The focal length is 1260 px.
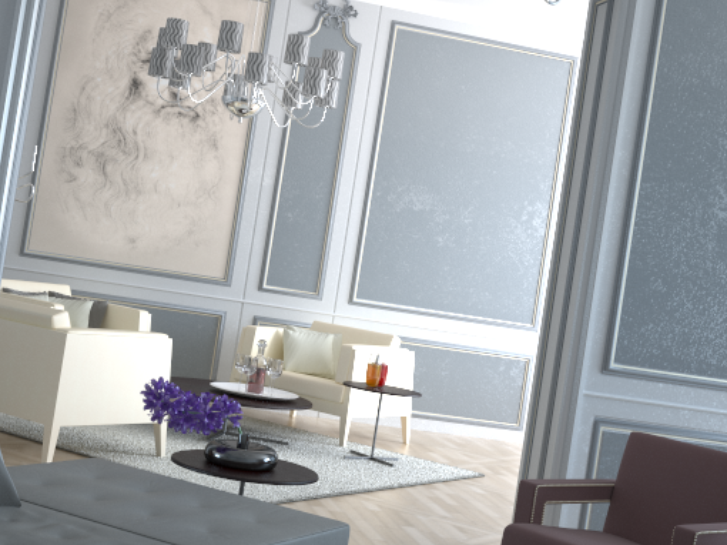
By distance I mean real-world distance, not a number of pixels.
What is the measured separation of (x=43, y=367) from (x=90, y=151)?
9.14ft

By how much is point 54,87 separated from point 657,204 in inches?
170

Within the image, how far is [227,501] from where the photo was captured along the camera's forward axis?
312cm

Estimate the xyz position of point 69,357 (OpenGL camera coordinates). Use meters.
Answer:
(-1.20, -0.34, -5.14)

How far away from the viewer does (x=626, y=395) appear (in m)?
4.60

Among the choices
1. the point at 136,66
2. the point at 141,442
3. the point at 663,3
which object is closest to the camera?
the point at 663,3

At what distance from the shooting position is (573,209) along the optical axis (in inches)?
185

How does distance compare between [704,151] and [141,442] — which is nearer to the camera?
[704,151]

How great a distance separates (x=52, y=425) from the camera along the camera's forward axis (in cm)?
509

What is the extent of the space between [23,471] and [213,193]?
4.87m

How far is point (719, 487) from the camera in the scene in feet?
11.6

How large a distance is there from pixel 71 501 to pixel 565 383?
220cm

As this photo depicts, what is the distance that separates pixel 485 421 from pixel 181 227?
235 centimetres

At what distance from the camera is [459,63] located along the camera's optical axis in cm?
819

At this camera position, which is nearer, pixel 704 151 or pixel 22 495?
pixel 22 495

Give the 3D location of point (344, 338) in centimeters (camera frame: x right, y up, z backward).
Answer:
(-12, -40, -759)

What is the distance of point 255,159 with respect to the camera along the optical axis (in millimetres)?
7916

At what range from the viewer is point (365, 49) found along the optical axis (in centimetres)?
805

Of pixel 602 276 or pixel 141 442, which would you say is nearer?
pixel 602 276

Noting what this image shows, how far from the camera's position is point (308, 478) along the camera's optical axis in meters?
3.47

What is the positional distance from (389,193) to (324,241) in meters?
0.53

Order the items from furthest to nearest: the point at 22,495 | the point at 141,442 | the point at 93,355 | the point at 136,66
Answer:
the point at 136,66 → the point at 141,442 → the point at 93,355 → the point at 22,495

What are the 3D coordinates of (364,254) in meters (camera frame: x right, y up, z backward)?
(0.00, 0.12, -8.10)
